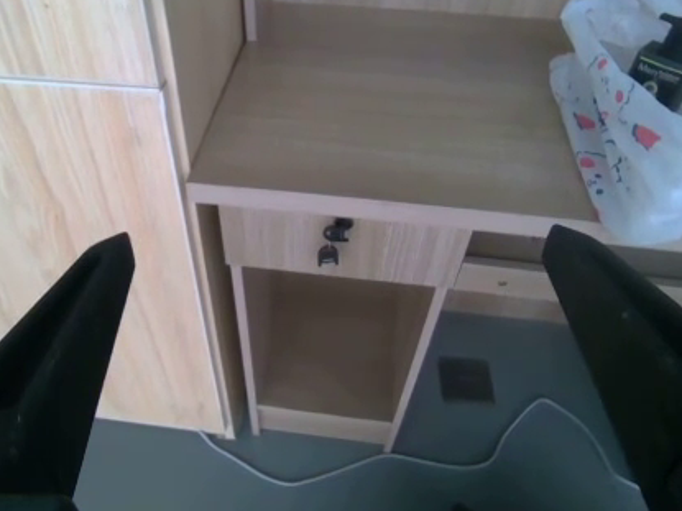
In three-dimensional space, how far apart are pixel 324,475 and pixel 189,263 (cm)? A rough figure will do. Return JSON.
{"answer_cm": 54}
In three-dimensional space, how far apart are pixel 388,166 and pixel 487,442 (cm)? A rough figure will do. Return JSON.
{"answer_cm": 67}
In three-dimensional space, how far apart are pixel 102,97 and pixel 413,204 (cm)? A rough figure will do. Return JSON.
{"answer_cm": 30}
